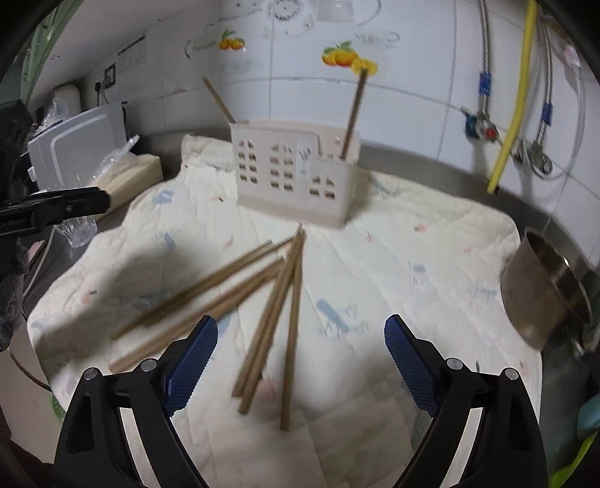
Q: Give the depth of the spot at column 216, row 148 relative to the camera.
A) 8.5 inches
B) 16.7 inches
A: B) 16.7 inches
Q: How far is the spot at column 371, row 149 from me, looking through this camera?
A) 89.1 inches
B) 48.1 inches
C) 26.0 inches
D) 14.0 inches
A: D) 14.0 inches
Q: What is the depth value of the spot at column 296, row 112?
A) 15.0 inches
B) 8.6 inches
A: A) 15.0 inches
